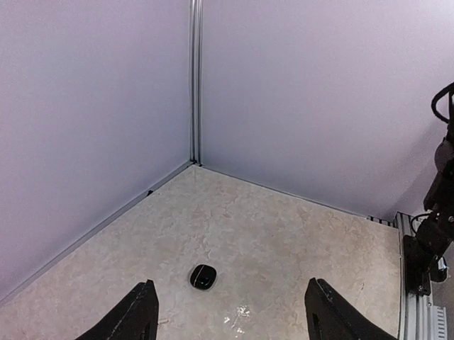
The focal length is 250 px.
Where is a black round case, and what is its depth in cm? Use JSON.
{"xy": [203, 276], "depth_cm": 44.9}
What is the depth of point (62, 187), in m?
0.478
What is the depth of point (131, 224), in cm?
59.4
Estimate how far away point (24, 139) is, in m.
0.370
